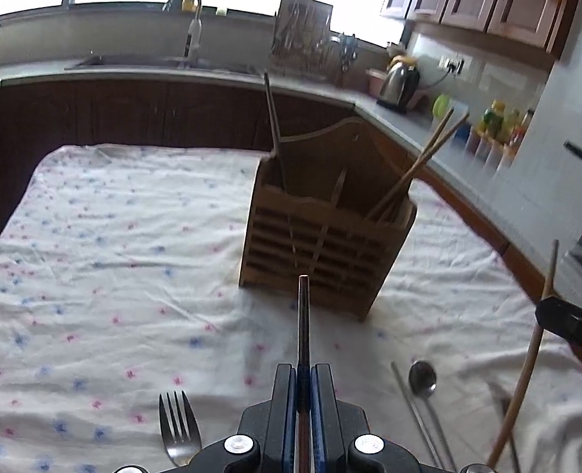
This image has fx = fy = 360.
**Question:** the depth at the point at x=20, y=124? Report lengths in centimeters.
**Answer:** About 104.4 cm from the camera.

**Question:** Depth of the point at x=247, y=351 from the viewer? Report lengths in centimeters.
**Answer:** Around 30.1 cm.

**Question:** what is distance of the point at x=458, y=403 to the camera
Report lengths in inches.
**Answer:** 11.8 in from the camera.

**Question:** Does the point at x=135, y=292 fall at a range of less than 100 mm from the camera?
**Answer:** No.

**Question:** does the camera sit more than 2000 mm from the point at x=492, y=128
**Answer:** No.

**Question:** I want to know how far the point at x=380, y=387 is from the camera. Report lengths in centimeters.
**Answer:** Looks like 30.0 cm.

